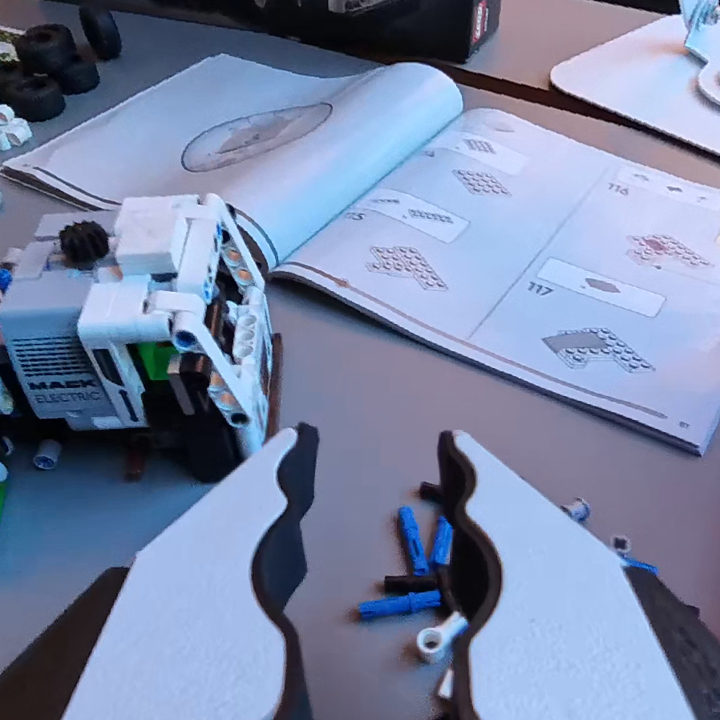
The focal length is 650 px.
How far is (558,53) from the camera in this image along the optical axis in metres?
0.48

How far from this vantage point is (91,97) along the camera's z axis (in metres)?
0.46

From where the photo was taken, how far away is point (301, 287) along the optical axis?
304 millimetres

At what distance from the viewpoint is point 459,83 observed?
1.499 feet

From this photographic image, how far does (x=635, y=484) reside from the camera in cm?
21.2

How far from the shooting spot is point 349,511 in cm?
20.9

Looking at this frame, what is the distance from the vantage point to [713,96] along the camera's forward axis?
40.7cm
